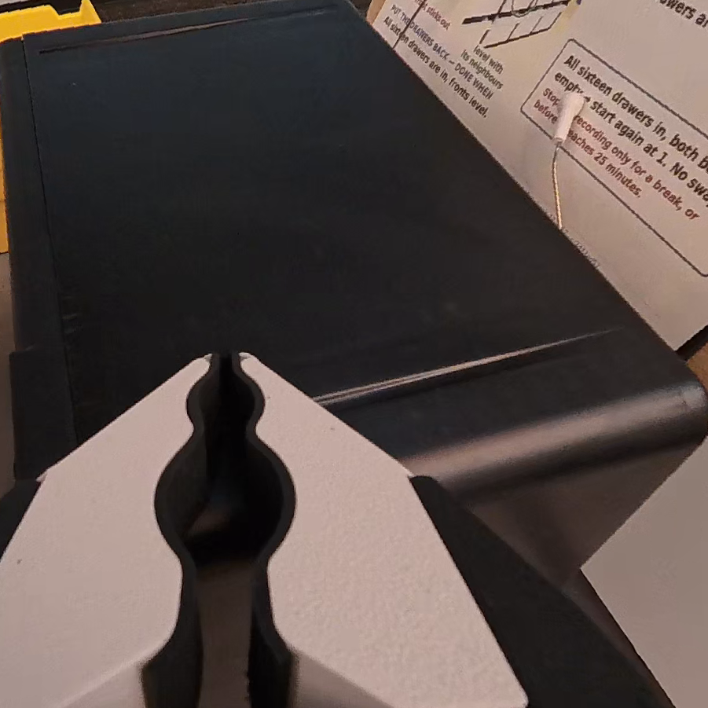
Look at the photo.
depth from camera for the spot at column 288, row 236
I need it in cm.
Estimated at 19.3 centimetres.
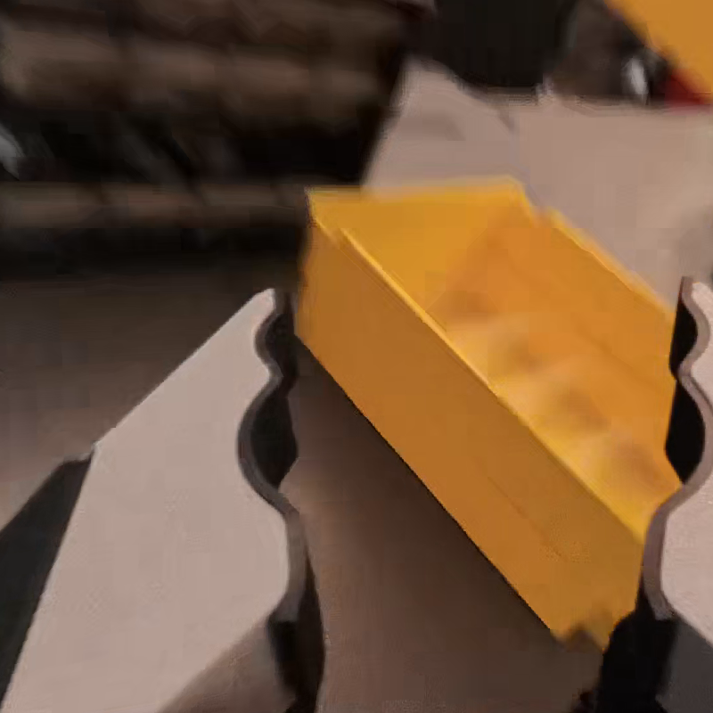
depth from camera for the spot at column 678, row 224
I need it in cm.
Estimated at 100.0 centimetres.
